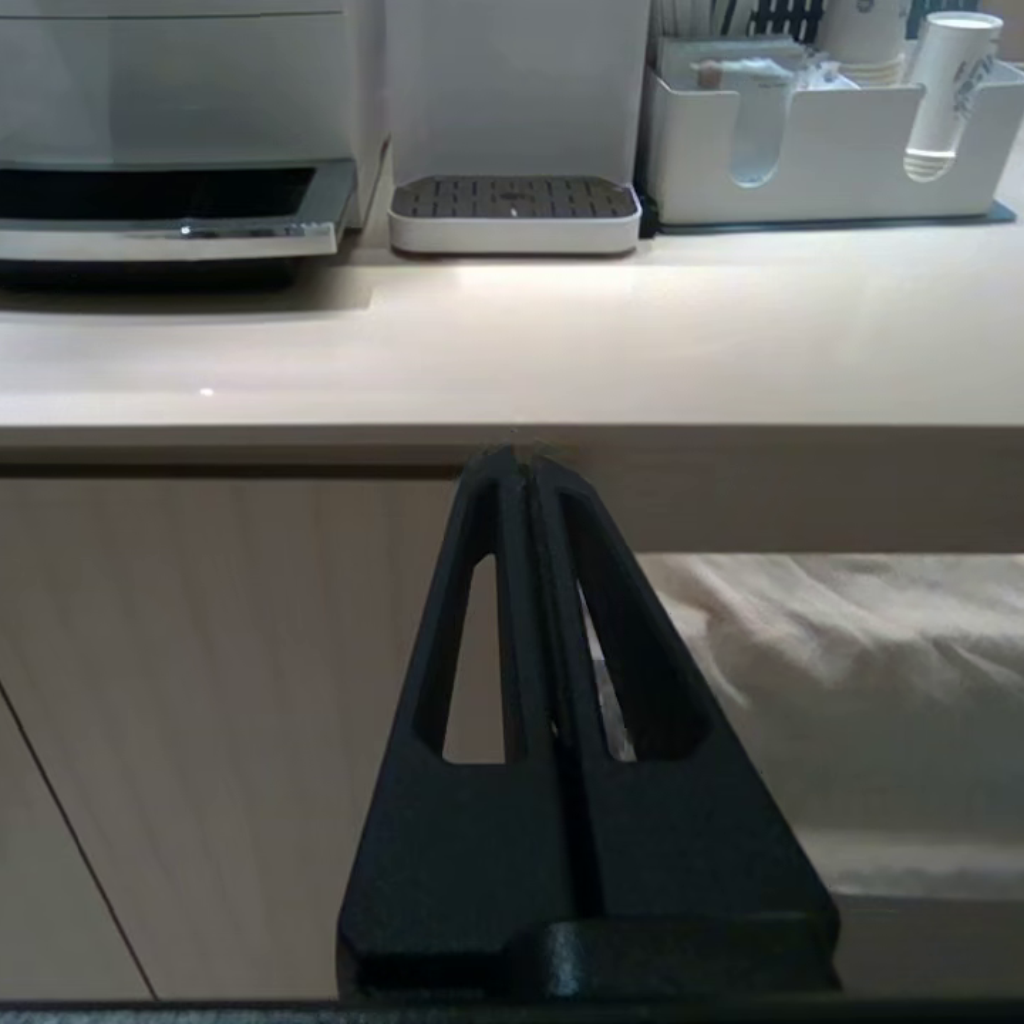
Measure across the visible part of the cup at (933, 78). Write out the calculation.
Physical size ~ 4.9 cm
Endpoints: (909, 72), (976, 89)
Size in pixels = sqrt((976 - 909)**2 + (89 - 72)**2) = 69 px
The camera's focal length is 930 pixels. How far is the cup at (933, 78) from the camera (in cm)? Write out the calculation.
Distance from the camera = focal length * physical size / size in pixels = 930 * 4.9 / 69 = 66.0 cm
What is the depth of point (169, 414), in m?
0.521
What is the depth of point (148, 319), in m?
0.613
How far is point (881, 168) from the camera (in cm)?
69.9
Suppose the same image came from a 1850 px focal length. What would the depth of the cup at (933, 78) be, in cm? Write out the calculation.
Distance from the camera = focal length * physical size / size in pixels = 1850 * 4.9 / 69 = 131.4 cm
